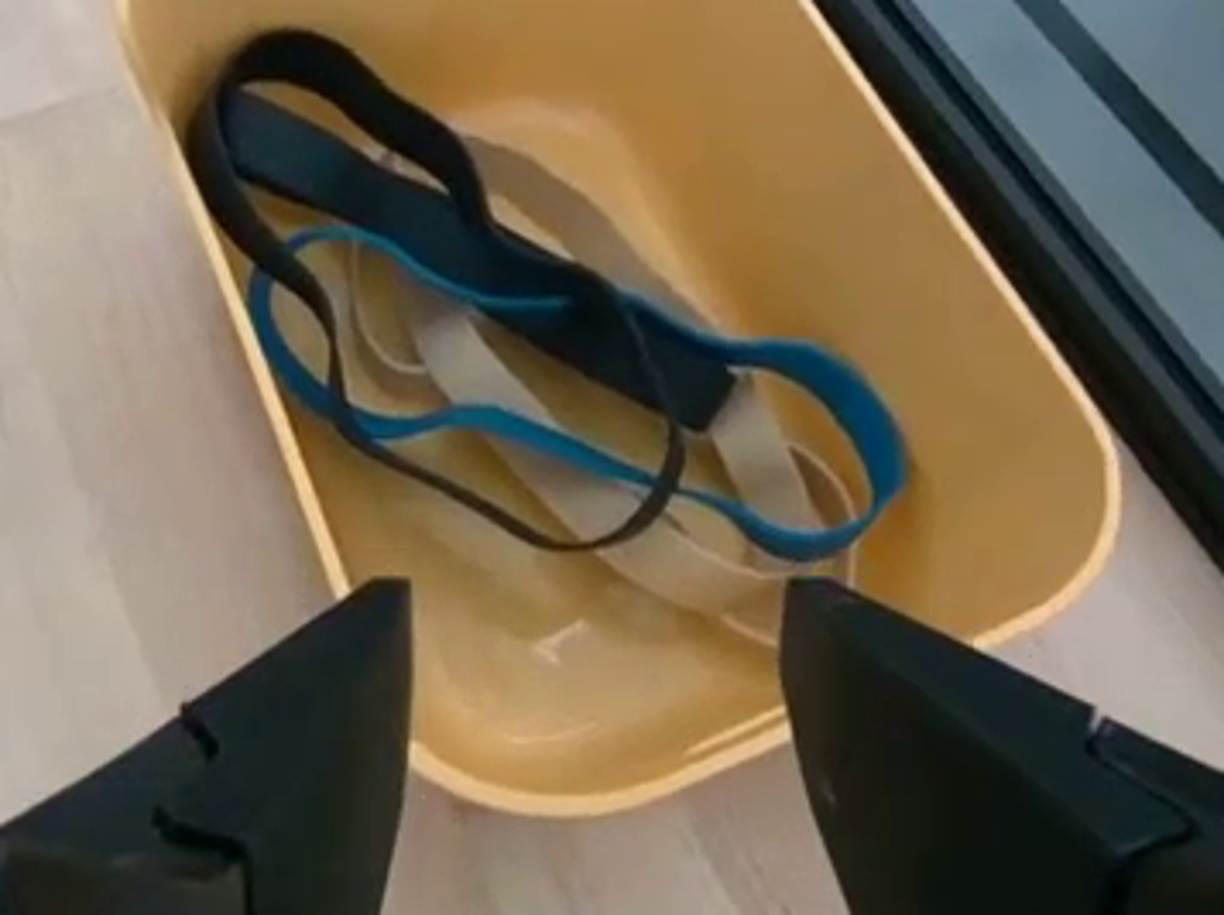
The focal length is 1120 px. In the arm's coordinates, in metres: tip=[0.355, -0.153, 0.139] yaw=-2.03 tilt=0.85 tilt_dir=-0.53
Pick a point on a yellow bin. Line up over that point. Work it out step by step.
Yellow bin: at (944, 293)
Going straight down, the gripper lands at: (477, 838)
Error right in the picture ≈ 0.089 m
Error up in the picture ≈ 0.098 m
Picture right, in the arm's axes = (cos(yaw), sin(yaw)) = (cos(-2.03), sin(-2.03)) = (-0.443, -0.896)
Picture up, in the arm's axes = (-sin(yaw), cos(yaw)) = (0.896, -0.443)
Move = error right · picture right + error up · picture up = 0.089 · (-0.443, -0.896) + 0.098 · (0.896, -0.443) = (0.048, -0.123) m
Goal = tip + move = (0.355, -0.153) + (0.048, -0.123) = (0.403, -0.276) m
Length of the move = √(0.048² + (-0.123)²) = 0.132 m
Lined up to begin with (within 0.02 m)? 0.132 ≥ 0.02, so no
